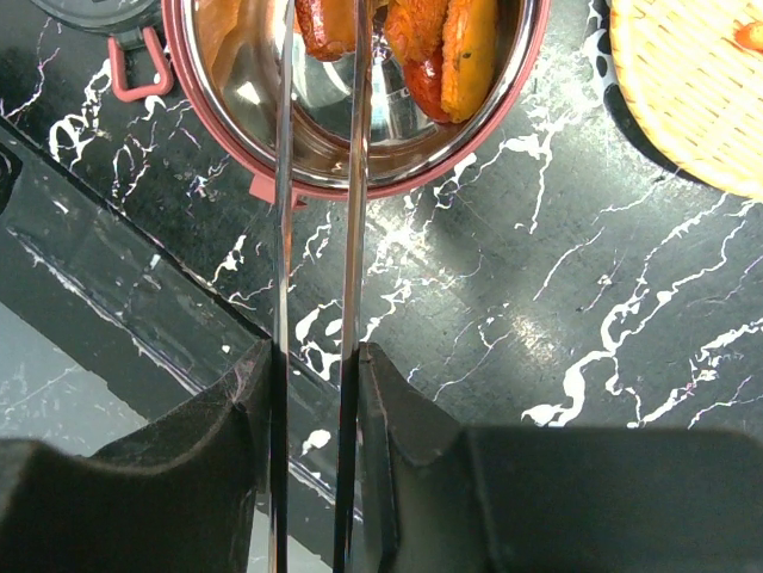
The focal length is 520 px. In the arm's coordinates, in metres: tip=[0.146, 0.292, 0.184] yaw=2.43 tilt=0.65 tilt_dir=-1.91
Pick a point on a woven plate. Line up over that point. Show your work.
Woven plate: pixel (705, 88)
Going straight down, the gripper lands at: (402, 245)
Offset right in the image ≈ 0.140 m
Offset up in the image ≈ 0.083 m
Image right, in the arm's axes = (cos(yaw), sin(yaw)) = (cos(2.43), sin(2.43)) = (-0.757, 0.653)
Image up, in the arm's axes = (-sin(yaw), cos(yaw)) = (-0.653, -0.757)
Move = offset right × image right + offset up × image up = 0.140 × (-0.757, 0.653) + 0.083 × (-0.653, -0.757) = (-0.160, 0.029) m
New position = tip + move = (0.146, 0.292) + (-0.160, 0.029) = (-0.014, 0.321) m
Distance to move = √((-0.160)² + 0.029²) = 0.163 m
Lined up before the move (within 0.02 m)? 0.163 ≥ 0.02, so no
